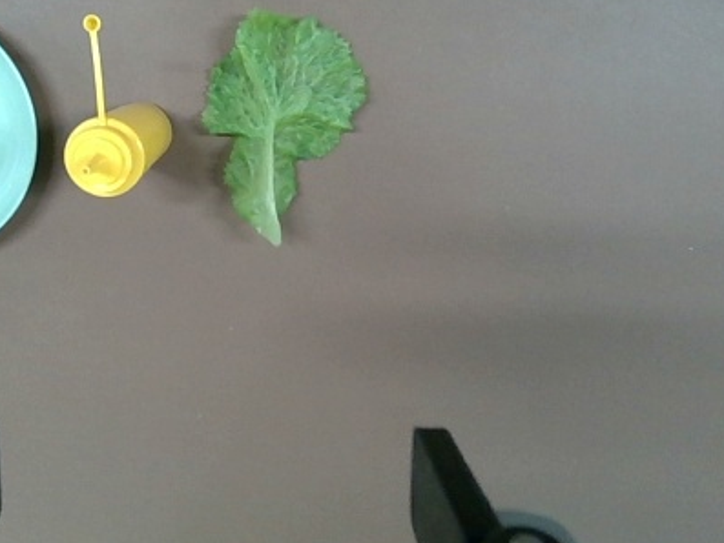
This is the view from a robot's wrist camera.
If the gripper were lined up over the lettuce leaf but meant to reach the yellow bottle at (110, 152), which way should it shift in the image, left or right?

Left

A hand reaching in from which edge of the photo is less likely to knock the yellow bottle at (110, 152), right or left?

Right

